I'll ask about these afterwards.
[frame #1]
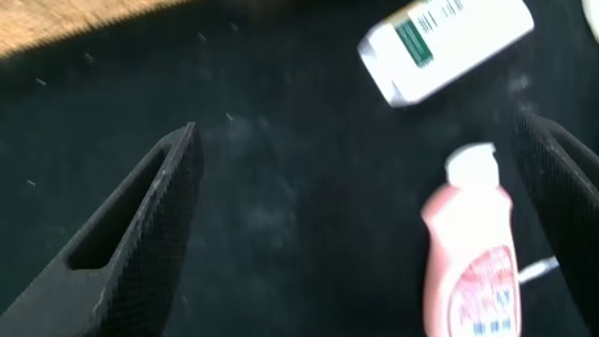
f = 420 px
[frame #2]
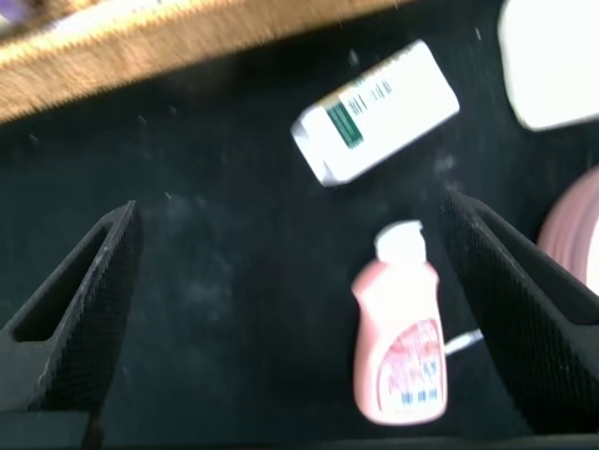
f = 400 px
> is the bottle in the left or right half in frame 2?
Right
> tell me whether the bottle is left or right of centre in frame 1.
Right
